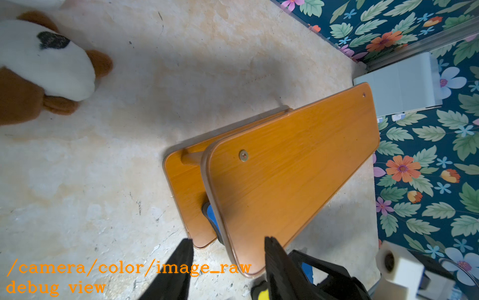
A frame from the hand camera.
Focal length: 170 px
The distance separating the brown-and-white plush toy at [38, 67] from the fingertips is 0.213m.
